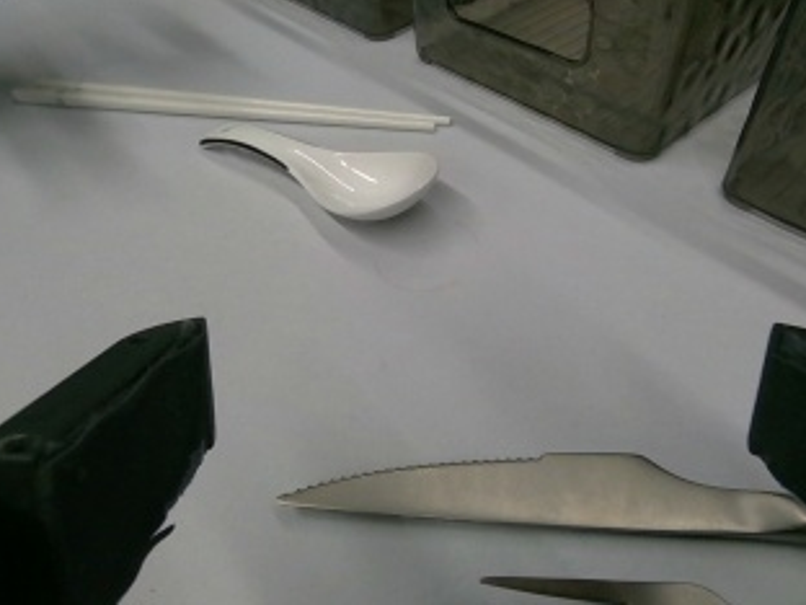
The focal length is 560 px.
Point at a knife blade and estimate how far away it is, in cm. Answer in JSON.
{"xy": [561, 492], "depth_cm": 14.6}
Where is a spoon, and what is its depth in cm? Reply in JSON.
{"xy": [347, 171], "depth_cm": 22.7}
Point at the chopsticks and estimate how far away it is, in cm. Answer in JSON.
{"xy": [238, 107], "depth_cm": 29.4}
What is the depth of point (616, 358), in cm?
17.3
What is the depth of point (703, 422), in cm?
15.6
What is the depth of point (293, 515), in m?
0.150
